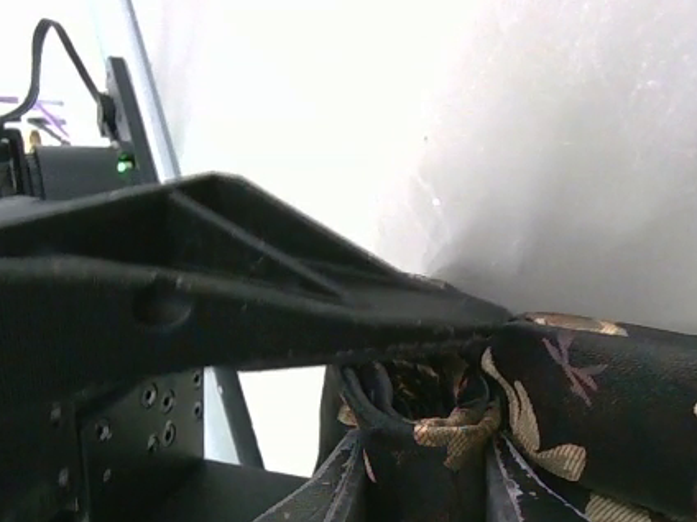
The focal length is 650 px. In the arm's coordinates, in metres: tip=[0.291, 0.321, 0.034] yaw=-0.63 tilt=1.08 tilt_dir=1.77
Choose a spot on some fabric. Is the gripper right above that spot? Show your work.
Fabric: at (671, 453)
Where the gripper would land: (507, 424)
Gap right in the image: about 0.054 m
Gap up in the image: about 0.012 m (as if seen from straight overhead; perspective puts the point's pixel below the landing spot)
Image right, in the arm's axes = (cos(yaw), sin(yaw)) = (cos(-0.63), sin(-0.63)) = (0.808, -0.589)
Image up, in the arm's axes = (-sin(yaw), cos(yaw)) = (0.589, 0.808)
Move = gap right * image right + gap up * image up = 0.054 * (0.808, -0.589) + 0.012 * (0.589, 0.808) = (0.051, -0.022) m
New position = tip + move = (0.291, 0.321) + (0.051, -0.022) = (0.342, 0.299) m
Distance to move = sqrt(0.051^2 + (-0.022)^2) = 0.056 m
Lined up (within 0.02 m)? 0.056 >= 0.02, so no
